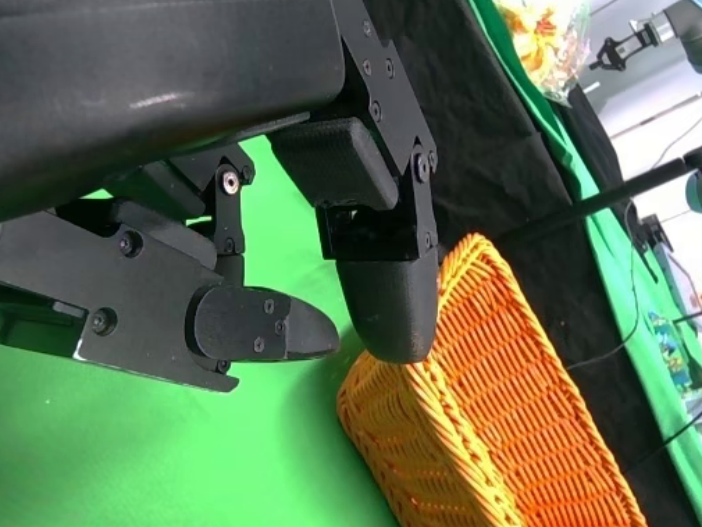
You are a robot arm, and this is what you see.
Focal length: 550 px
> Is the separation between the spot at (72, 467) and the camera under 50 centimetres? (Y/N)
Y
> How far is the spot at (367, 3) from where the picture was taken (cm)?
78.1 centimetres, roughly.
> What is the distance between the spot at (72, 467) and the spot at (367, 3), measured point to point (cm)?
Best guess: 74.9 centimetres.
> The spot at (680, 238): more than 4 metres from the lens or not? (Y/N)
N
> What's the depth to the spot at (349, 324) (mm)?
The spot at (349, 324) sits about 368 millimetres away.
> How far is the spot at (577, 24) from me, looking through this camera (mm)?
I'd say 800 millimetres.
